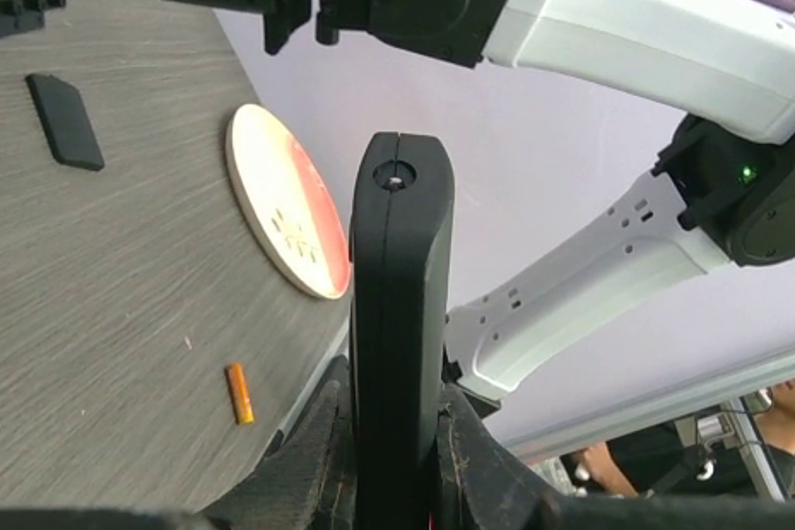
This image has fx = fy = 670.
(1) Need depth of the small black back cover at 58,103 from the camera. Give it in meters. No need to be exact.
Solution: 0.40 m
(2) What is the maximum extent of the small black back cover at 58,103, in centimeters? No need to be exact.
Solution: 6 cm
